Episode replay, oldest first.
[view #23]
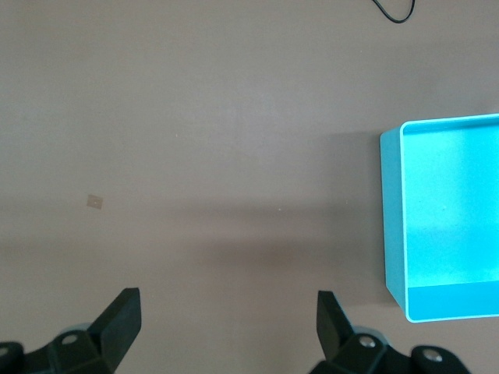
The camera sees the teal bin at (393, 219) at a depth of 50.7 centimeters.
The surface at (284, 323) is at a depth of 59.3 centimeters.
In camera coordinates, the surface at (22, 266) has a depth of 59.7 centimeters.
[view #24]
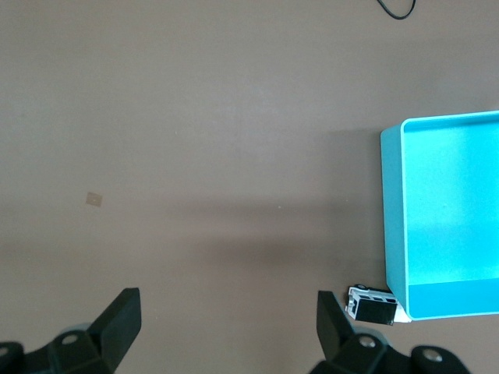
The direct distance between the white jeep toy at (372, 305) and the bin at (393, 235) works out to 13.0 centimeters.
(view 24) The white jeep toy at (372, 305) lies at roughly 52.6 centimeters from the camera.
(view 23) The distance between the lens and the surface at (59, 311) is 60.6 centimeters.
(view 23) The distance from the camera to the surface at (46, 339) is 61.2 centimeters.
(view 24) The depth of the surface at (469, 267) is 56.2 centimeters.
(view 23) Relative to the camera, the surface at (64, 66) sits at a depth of 55.0 centimeters.
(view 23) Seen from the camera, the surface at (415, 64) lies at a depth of 53.2 centimeters.
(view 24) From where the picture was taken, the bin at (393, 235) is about 51.1 centimeters away.
